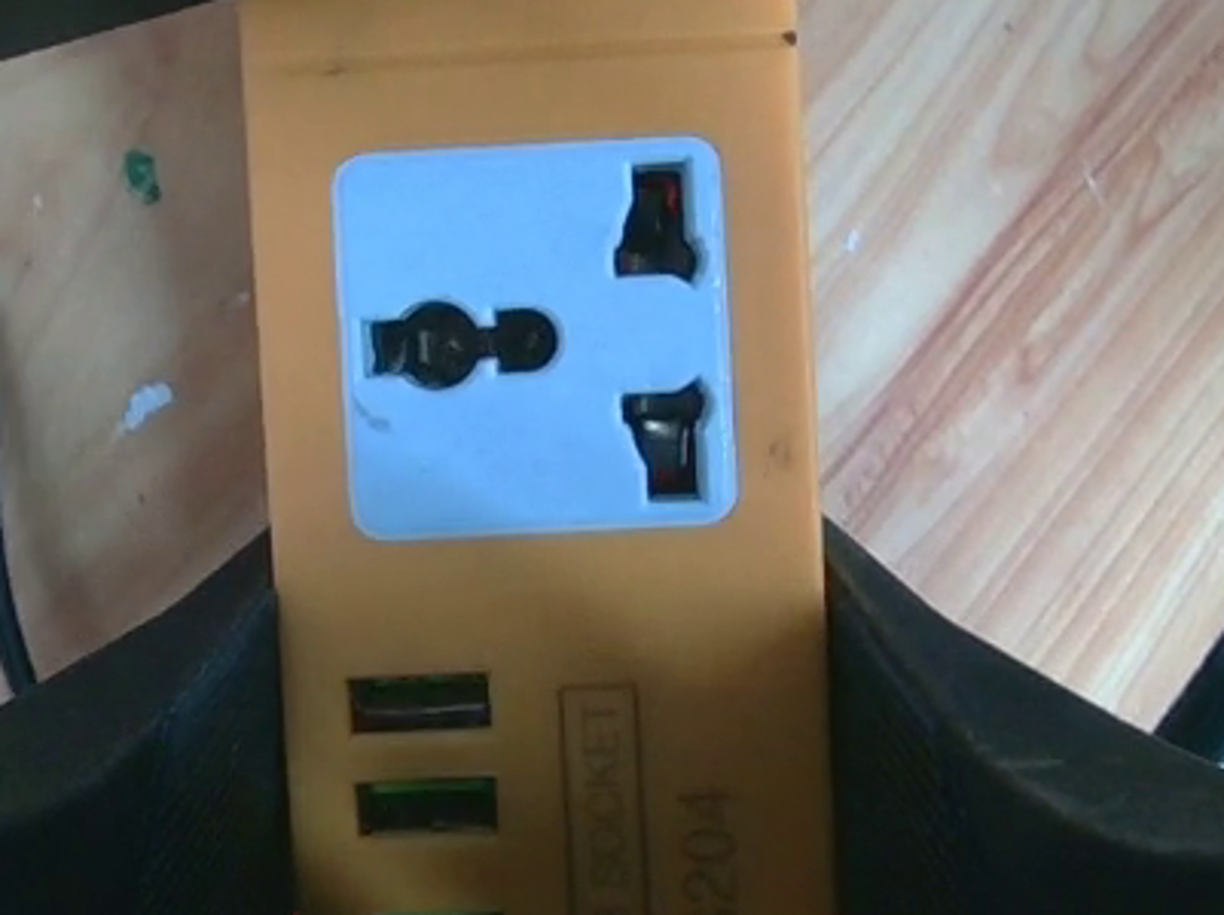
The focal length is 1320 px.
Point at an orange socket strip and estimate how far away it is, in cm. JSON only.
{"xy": [554, 684], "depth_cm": 11.5}
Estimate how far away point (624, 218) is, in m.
0.11
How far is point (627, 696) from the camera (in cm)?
11.5
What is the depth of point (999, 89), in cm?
18.1
